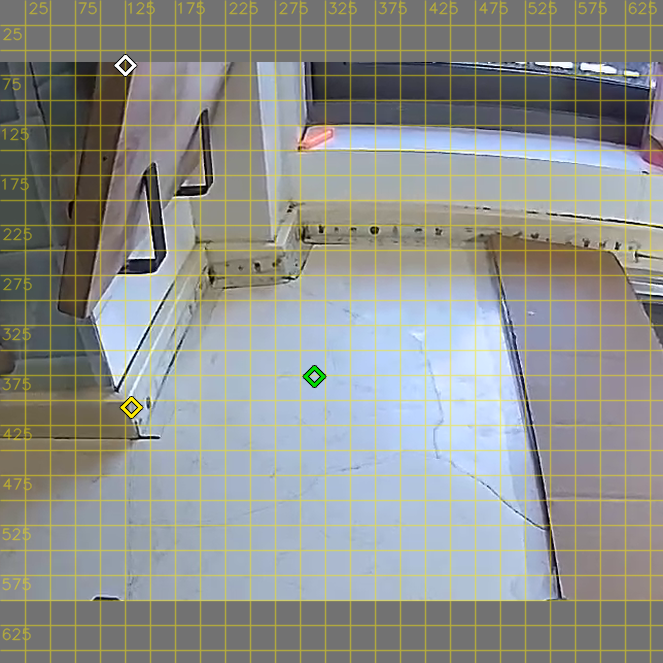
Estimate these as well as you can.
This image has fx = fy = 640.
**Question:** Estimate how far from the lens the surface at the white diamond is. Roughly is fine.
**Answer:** Around 12 inches.

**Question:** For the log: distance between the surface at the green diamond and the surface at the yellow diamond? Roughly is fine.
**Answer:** My estimate is 7 inches.

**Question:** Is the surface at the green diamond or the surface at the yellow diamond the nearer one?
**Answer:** It looks like the surface at the yellow diamond is nearer.

